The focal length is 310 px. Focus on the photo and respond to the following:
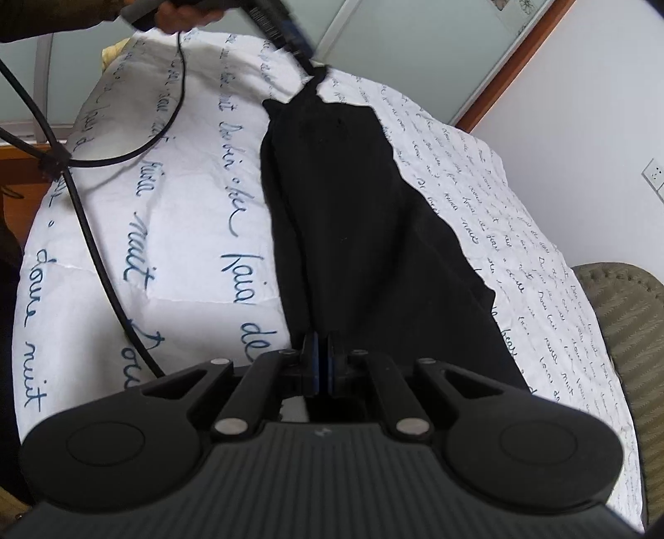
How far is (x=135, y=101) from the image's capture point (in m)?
0.214

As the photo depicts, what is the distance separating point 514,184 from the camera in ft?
3.295

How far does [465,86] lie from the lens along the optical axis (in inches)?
42.06

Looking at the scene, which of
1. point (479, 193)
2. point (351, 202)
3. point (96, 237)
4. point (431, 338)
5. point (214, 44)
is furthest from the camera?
point (479, 193)

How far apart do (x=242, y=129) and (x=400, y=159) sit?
9.33 inches

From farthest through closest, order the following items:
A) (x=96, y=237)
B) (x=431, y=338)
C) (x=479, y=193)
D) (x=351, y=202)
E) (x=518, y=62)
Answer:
(x=518, y=62) → (x=479, y=193) → (x=351, y=202) → (x=431, y=338) → (x=96, y=237)

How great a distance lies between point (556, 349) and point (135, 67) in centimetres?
65.3

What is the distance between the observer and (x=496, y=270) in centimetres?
36.0

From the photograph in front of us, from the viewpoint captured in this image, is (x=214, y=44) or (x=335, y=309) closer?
(x=335, y=309)

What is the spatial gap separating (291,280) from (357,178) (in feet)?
0.511

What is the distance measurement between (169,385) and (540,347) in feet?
1.266

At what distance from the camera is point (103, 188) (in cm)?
15.3

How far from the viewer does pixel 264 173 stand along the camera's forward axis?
9.46 inches

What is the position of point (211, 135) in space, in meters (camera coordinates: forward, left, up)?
(0.234, 0.106, 0.123)

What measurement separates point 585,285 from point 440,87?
0.952m

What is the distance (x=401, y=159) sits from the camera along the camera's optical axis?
0.414 meters

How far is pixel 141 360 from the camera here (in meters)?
0.120

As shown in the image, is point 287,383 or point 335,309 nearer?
point 287,383

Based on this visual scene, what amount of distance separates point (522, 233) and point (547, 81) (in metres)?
0.901

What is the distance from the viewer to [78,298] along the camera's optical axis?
4.49 inches

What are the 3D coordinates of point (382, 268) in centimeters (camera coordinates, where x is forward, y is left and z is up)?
(21.8, -3.6, 0.5)

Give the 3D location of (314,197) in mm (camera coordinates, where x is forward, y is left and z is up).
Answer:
(242, 14, 63)

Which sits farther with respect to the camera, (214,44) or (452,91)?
(452,91)
